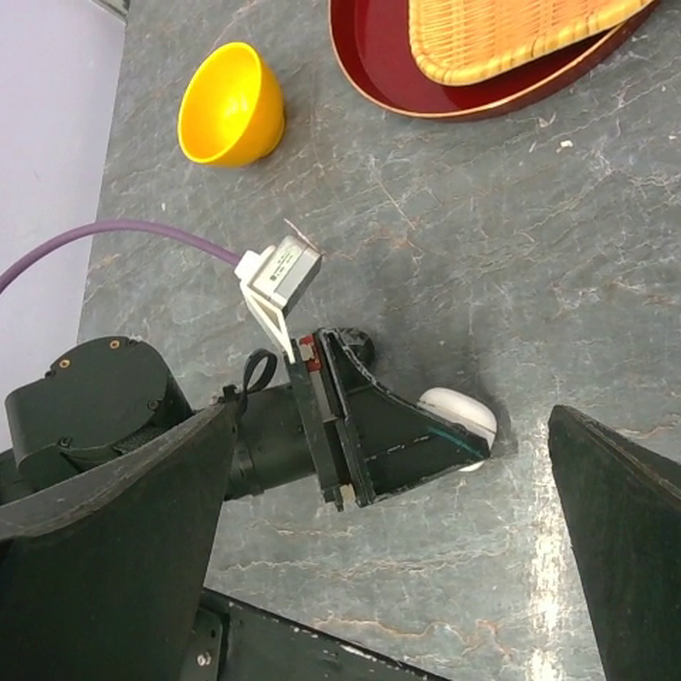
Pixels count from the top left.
(1) Going 74 centimeters along the direction the fingers point: short of the red plate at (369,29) still? (yes/no)
Solution: no
(2) What lateral offset separates the red plate from the gripper's fingertips? Tell me briefly.
Solution: Roughly 1.9 centimeters to the left.
